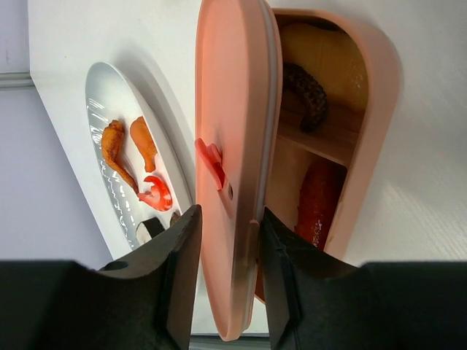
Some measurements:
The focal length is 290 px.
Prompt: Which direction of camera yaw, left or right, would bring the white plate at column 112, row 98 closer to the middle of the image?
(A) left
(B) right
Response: (A) left

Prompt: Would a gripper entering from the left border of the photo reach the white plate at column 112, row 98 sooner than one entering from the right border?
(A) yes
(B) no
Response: (A) yes

